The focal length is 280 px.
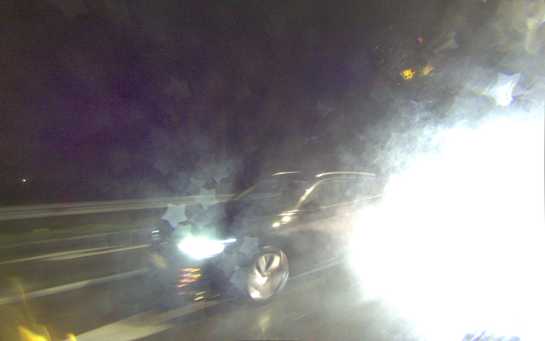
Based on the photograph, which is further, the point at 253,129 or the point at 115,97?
the point at 253,129

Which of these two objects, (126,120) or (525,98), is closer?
(126,120)

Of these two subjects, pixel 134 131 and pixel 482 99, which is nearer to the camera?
pixel 134 131

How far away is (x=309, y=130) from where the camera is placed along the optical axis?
58.5 ft

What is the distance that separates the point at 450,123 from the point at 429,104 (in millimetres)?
4209

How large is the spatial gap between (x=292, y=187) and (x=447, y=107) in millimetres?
39794

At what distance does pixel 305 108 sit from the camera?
1654cm

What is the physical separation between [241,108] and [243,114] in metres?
0.95

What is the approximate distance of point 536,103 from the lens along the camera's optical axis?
50.5 meters

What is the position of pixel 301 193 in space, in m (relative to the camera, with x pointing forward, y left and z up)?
(3.88, -0.45, -0.34)

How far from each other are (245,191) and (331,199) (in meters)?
1.49

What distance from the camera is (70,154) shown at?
10375 millimetres

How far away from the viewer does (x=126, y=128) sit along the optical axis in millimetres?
12926

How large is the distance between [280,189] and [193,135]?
988 centimetres

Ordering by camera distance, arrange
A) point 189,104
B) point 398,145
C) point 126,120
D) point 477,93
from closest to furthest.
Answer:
1. point 126,120
2. point 189,104
3. point 398,145
4. point 477,93

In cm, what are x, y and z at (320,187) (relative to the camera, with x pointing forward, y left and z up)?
(443, -80, -30)

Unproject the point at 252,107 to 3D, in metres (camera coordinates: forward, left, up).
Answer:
(16.36, 0.96, 3.31)

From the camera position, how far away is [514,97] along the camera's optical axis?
52.6 m

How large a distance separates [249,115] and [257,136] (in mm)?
1331

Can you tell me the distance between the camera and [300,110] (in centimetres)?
2021

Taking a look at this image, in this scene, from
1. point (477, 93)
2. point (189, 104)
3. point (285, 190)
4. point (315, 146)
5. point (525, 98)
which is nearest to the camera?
point (285, 190)

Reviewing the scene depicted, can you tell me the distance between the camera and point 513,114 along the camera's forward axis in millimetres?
52726

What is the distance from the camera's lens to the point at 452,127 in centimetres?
3496
